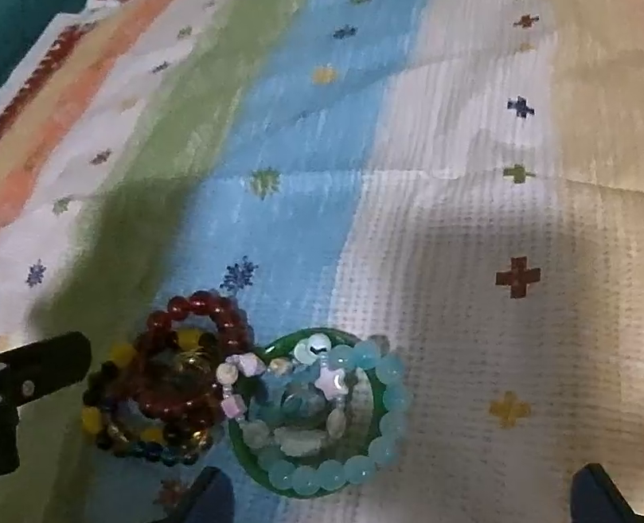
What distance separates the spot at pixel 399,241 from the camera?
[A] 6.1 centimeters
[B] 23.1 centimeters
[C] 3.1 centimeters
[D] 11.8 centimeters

B

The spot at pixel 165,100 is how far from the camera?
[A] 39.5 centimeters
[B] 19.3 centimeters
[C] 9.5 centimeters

A

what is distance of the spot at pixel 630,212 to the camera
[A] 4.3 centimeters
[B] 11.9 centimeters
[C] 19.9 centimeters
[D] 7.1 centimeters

C

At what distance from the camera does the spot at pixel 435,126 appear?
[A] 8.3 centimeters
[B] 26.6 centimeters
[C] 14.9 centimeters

B

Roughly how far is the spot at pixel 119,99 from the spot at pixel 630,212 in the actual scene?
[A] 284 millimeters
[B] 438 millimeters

B

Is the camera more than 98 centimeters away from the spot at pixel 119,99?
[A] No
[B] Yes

A

